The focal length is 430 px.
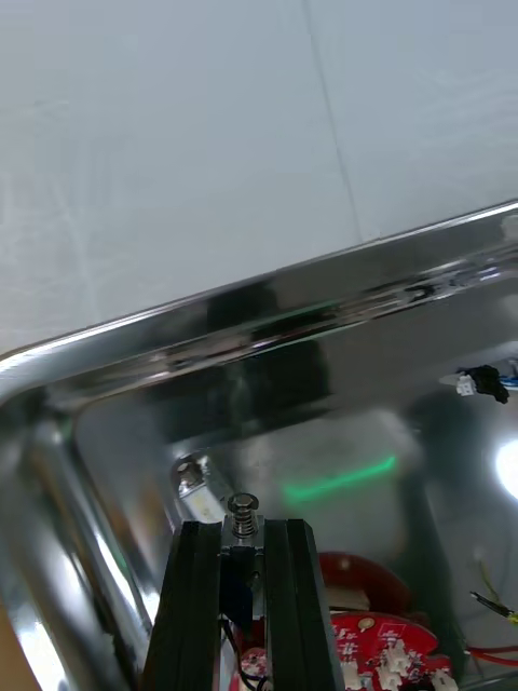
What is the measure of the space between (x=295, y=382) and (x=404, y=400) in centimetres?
4.2

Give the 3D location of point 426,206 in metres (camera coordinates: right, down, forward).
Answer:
(0.061, -0.044, 0.145)

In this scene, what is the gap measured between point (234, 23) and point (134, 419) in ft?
0.448

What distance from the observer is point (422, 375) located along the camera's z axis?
158mm

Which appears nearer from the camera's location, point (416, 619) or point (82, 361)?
point (82, 361)

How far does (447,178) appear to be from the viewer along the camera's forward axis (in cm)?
14.3

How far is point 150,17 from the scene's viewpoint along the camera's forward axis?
0.131m

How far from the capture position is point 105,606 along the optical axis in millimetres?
164

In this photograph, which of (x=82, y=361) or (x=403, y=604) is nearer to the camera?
(x=82, y=361)

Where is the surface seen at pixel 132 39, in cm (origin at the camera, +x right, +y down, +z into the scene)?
(-3.7, -9.3, 13.2)

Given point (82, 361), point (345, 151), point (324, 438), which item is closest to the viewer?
point (82, 361)

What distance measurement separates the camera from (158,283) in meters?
0.148

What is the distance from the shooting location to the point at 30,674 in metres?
0.141

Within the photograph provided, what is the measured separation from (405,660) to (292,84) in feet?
0.698

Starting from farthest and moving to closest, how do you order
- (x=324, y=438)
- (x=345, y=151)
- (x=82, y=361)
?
(x=324, y=438) → (x=345, y=151) → (x=82, y=361)

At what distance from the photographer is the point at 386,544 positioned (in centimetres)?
17.3

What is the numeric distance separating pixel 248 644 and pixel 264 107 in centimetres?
19.7

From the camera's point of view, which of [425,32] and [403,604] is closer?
[425,32]

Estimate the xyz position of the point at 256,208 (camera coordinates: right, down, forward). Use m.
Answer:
(0.003, -0.043, 0.143)

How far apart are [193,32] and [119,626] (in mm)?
217

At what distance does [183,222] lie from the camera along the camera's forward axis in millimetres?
144

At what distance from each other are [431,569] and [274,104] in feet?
0.624

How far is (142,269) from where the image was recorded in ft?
0.481
